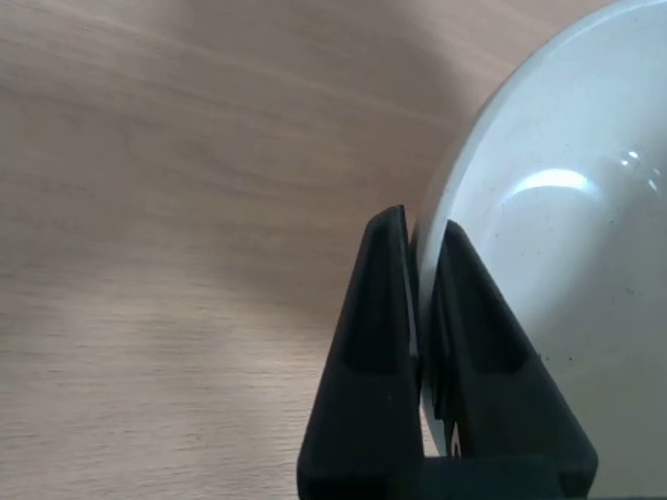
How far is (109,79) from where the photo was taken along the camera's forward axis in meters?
0.150

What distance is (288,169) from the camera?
17.1cm

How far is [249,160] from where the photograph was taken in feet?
0.543

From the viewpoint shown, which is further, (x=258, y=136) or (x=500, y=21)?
(x=500, y=21)

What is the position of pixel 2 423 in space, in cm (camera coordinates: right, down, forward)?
(-7.9, 4.2, 12.4)

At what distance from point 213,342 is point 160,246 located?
3.2 centimetres

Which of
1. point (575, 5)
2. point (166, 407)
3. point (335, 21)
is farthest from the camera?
point (575, 5)

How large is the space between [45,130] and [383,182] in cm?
10.9

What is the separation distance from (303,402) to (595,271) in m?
0.105

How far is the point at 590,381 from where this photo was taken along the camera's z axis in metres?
0.151

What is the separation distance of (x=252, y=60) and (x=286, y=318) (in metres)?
0.090

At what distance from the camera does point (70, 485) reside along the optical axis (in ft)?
0.427

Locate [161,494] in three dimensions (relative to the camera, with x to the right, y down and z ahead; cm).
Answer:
(-4.7, 6.7, 13.9)

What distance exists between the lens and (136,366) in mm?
138

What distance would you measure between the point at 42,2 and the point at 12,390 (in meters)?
0.107

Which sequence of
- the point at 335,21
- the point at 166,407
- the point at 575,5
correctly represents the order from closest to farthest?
the point at 166,407
the point at 335,21
the point at 575,5

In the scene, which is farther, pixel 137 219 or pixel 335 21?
pixel 335 21

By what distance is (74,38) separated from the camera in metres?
0.148

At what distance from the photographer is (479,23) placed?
0.775ft

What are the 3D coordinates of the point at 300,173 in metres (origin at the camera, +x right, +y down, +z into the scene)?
(-0.011, -0.026, 0.173)

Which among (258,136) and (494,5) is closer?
(258,136)

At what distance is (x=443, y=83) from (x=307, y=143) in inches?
3.10

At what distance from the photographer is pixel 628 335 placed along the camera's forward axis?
0.501ft
